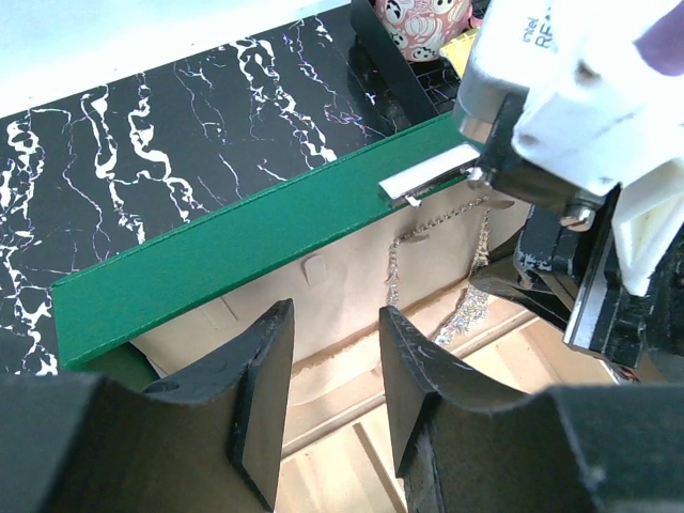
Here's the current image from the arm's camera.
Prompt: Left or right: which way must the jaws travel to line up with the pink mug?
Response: Pretty sure it's right.

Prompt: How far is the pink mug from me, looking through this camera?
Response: Looks like 36.6cm.

